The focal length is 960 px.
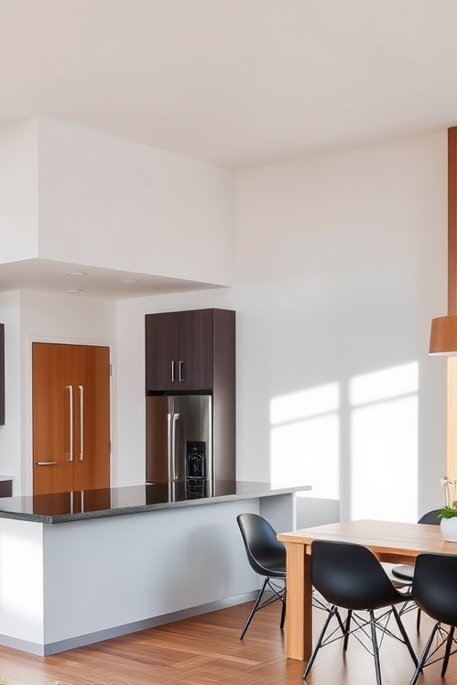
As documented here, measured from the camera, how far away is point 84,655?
5.20 meters

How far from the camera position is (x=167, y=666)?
16.4ft

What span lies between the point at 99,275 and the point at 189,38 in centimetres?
253

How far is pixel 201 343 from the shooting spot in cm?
819

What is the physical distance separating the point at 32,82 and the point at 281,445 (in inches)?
142

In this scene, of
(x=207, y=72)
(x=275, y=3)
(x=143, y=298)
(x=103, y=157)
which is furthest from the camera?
(x=143, y=298)

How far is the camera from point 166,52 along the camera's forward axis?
5631 millimetres

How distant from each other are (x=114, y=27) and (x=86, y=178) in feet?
6.19

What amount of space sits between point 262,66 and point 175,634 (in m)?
3.44

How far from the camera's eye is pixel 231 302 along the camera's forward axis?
27.7ft

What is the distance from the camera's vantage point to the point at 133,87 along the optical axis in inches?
244

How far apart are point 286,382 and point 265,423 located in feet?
1.35

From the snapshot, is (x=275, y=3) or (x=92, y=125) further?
(x=92, y=125)

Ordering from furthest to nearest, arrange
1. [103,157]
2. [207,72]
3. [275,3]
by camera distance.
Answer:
1. [103,157]
2. [207,72]
3. [275,3]

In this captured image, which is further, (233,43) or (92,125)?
(92,125)

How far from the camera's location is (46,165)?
6.68 meters

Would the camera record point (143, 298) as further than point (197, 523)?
Yes

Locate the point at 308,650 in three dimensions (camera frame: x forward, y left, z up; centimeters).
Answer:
(521, -45, -172)

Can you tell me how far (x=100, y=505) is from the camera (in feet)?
18.2

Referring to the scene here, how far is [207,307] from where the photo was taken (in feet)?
28.1

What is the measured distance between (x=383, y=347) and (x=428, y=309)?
46 centimetres

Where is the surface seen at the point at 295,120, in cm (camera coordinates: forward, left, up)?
(699, -46, 153)

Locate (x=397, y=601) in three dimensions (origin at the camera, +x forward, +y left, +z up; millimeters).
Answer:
(4787, -861, -1310)
